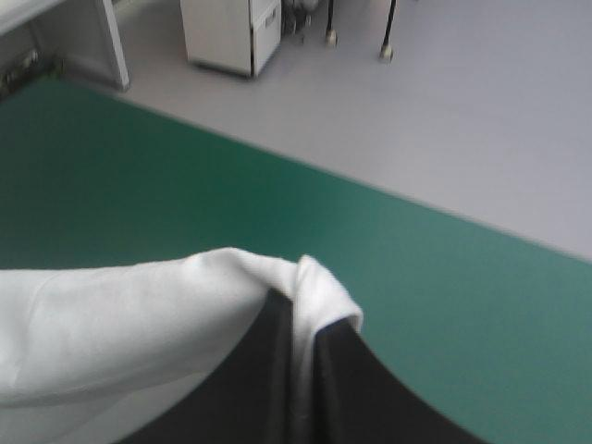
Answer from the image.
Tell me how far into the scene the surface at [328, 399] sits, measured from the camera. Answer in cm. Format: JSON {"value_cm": 7.3}
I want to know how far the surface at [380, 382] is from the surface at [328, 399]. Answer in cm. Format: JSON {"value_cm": 1.0}
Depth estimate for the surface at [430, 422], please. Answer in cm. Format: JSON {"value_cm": 6.5}
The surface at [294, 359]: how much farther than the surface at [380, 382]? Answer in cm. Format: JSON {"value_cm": 2.5}
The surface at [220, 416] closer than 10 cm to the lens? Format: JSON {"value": true}
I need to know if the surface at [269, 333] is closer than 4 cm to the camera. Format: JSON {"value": false}
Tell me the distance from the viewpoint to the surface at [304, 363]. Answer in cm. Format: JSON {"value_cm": 10.2}
